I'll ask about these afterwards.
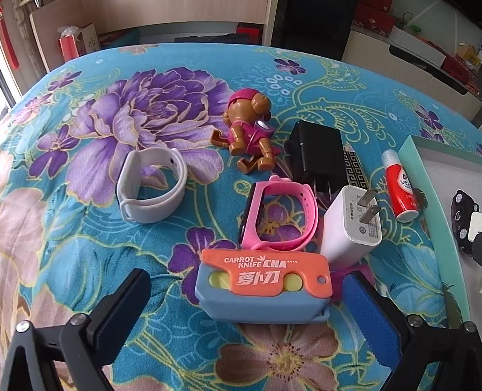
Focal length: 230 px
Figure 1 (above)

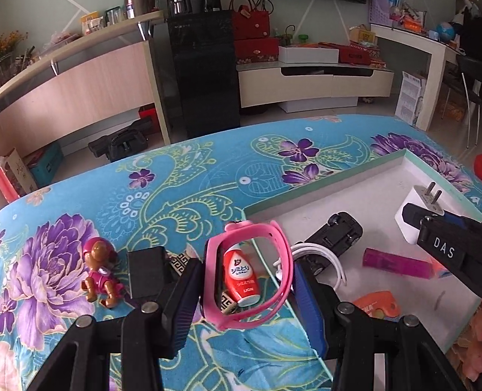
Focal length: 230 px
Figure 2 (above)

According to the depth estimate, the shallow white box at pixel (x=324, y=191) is 0.271 meters from the camera.
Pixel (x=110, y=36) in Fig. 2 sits 0.836 meters from the camera.
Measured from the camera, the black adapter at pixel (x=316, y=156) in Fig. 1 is 0.166 meters away.
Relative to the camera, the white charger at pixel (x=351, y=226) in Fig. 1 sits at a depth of 0.118 meters.
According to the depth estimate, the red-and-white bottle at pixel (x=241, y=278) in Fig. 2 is 0.192 meters from the camera.
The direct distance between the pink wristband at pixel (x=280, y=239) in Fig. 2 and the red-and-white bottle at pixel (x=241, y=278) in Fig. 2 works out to 0.083 meters.
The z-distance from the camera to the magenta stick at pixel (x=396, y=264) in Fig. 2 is 0.185 meters.
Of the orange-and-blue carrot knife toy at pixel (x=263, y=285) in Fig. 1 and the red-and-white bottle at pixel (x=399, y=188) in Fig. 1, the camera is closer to the orange-and-blue carrot knife toy.
